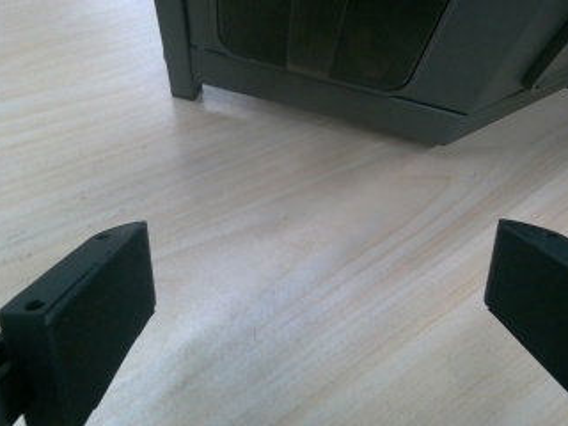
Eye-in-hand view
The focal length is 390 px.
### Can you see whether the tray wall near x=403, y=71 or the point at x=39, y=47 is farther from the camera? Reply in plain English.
The farther one is the point at x=39, y=47.

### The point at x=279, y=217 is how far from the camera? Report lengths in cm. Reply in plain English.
Looks like 15.4 cm.

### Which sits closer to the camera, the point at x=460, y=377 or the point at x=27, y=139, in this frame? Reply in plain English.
It looks like the point at x=460, y=377 is nearer.

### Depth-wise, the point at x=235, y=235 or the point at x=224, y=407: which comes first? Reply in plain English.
The point at x=224, y=407, by the look of it.

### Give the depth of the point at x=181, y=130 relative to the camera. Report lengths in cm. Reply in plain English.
Around 17.2 cm.

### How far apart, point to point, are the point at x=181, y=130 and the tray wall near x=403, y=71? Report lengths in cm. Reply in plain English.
I get 9.6 cm.

